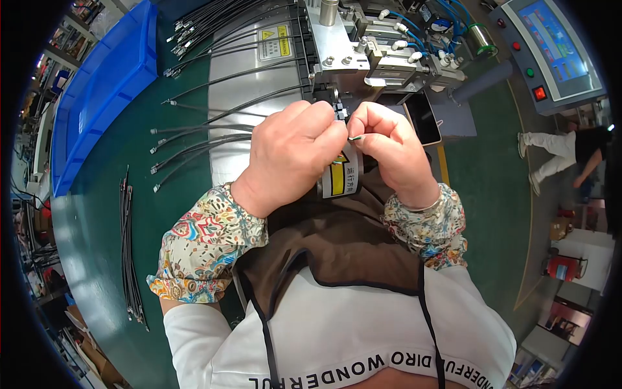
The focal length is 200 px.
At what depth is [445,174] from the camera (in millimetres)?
1183

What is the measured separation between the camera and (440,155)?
118.0 centimetres

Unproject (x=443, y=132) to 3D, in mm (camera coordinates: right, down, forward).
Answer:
(330, -149, 426)

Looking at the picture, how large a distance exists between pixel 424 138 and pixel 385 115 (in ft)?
1.95

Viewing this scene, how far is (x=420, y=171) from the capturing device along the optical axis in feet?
0.57

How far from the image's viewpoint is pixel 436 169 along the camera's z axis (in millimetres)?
1175

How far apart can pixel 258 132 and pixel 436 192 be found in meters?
0.20

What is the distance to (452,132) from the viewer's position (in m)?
0.43

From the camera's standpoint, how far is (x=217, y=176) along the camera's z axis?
0.26m

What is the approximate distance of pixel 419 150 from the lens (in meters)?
0.17

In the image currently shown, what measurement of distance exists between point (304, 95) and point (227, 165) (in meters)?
0.15

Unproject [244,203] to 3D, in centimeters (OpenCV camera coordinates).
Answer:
(-7.1, 1.4, 18.7)

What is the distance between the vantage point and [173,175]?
0.932ft

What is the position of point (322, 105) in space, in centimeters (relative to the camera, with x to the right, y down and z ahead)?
(0.4, -6.7, 14.9)

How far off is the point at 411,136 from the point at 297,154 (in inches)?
4.43

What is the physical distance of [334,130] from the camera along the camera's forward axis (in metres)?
0.15

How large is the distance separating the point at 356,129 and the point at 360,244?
0.15m
